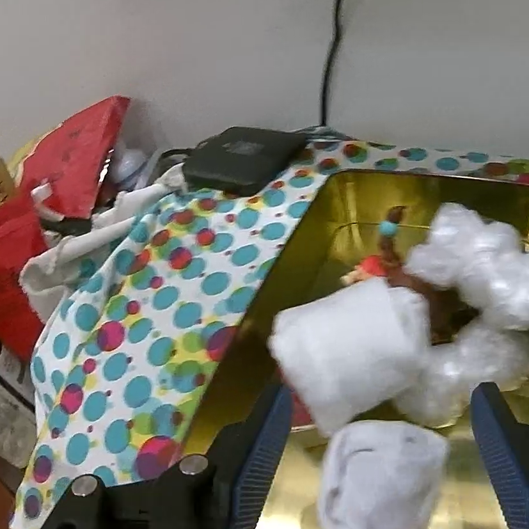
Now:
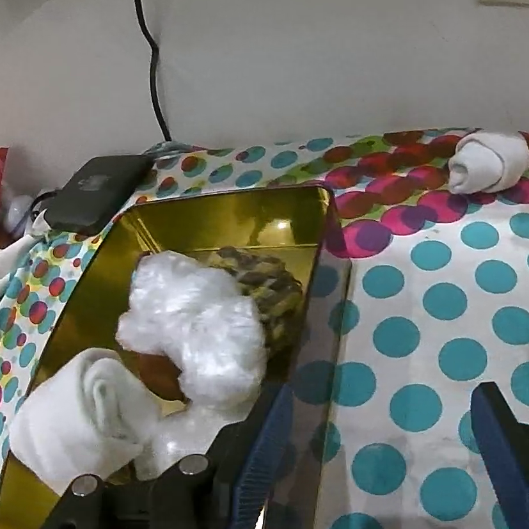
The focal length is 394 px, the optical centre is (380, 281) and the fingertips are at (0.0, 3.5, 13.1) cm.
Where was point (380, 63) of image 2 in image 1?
out of view
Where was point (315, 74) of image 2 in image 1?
[484, 97]
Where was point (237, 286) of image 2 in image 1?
[518, 241]
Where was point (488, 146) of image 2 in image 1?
out of view
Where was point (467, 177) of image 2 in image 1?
out of view
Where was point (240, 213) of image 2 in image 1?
[431, 198]
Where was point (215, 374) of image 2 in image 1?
[526, 300]
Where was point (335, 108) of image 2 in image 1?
[494, 129]
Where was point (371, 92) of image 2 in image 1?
[527, 122]
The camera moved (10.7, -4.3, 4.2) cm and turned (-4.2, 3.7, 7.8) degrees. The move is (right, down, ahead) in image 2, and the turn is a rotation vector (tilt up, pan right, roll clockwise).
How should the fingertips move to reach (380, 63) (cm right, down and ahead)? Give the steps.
In image 1: out of view, so can't triangulate
Estimated depth ~ 28.2 cm
Right of the camera ~ 0.0 cm
Down from the camera ~ -17.6 cm
Offset = (right, down, depth) - fingertips = (0.0, -17.6, 28.2) - (0.0, 3.5, 13.1) = (0.0, -21.1, 15.1) cm
Between the fingers? no
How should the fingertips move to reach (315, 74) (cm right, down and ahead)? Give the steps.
In image 1: (484, 97)
Lens distortion: too large to triangulate
Estimated depth ~ 29.4 cm
Right of the camera ~ -5.4 cm
Down from the camera ~ -17.3 cm
Offset = (right, down, depth) - fingertips = (-5.4, -17.3, 29.4) - (0.0, 3.5, 13.1) = (-5.4, -20.8, 16.3) cm
Between the fingers? no
